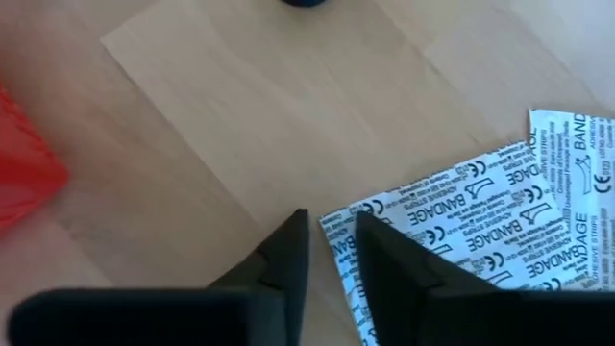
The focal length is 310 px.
### Estimate the distance from the camera to the white bandage packet near (461, 231). Use a full sentence.
Measured from the camera, the white bandage packet near (461, 231) is 10.9 cm away.

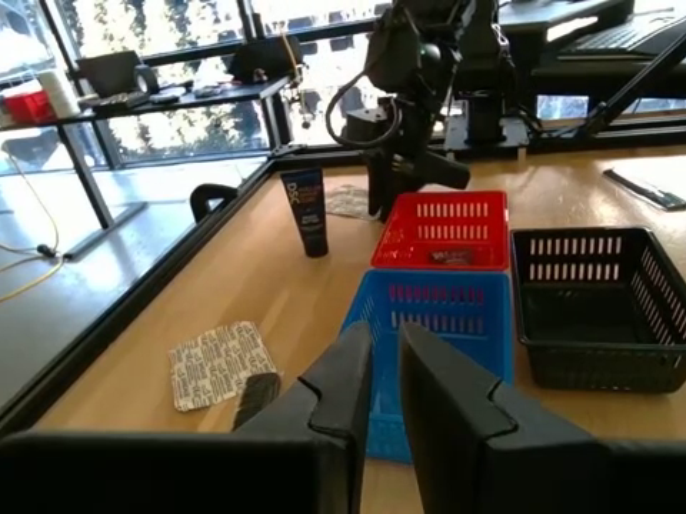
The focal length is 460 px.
### Estimate the distance from the camera to the upright dark tube near (303, 214). Use a full sentence.
Measured from the camera, the upright dark tube near (303, 214) is 52.2 cm away.

